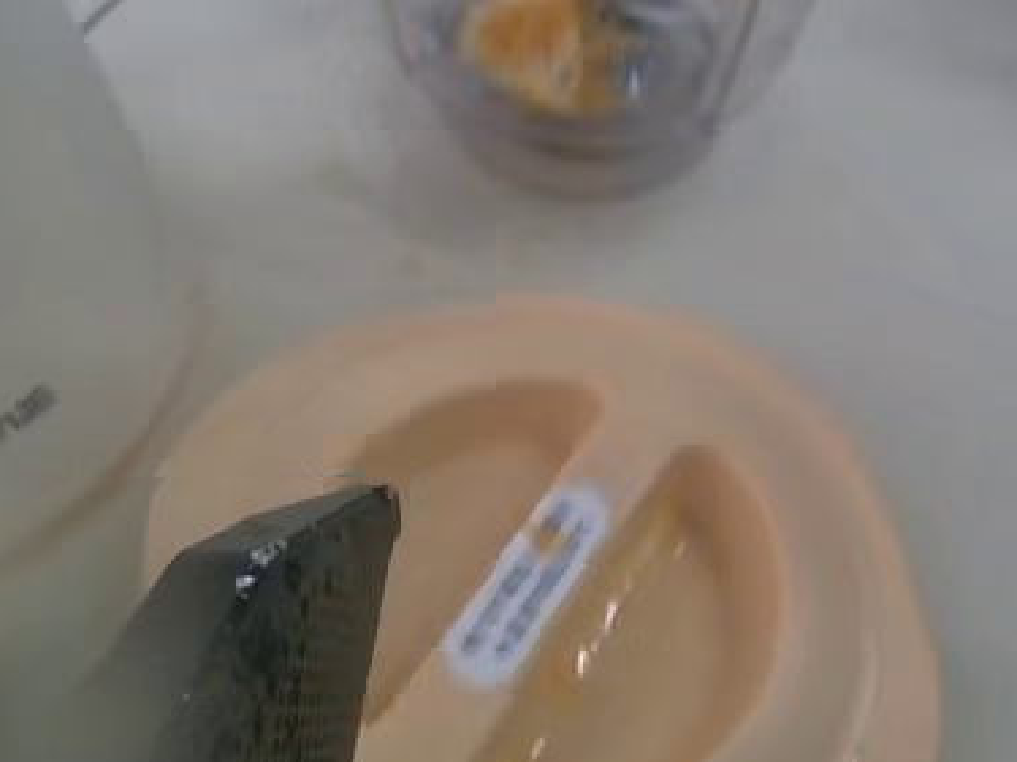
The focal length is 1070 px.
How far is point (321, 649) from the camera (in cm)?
7.8
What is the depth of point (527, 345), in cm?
19.9
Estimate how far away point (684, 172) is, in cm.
24.9
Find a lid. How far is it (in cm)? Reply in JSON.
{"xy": [649, 747], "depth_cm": 16.5}
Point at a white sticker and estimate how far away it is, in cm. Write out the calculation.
Pixel: (492, 644)
Endpoints: (498, 564), (561, 606)
Apparent span = sqrt((561 - 498)^2 + (606 - 564)^2) = 76 px
Real span: about 1.2 cm
Depth = focal length * real span / apparent span = 1070 * 1.2 / 76 = 16.9 cm
